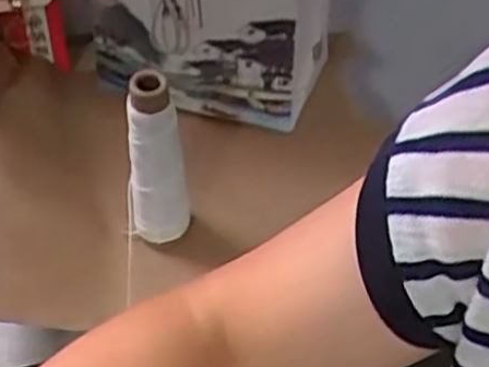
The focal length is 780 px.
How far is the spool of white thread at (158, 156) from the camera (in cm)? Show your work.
Edges: (147, 68), (164, 243)
Physical size ≈ 15.0 cm
Size in pixels = √((164 - 147)² + (243 - 68)²) = 176 px
Distance = focal length × physical size / size in pixels = 780 × 15.0 / 176 = 66.5 cm
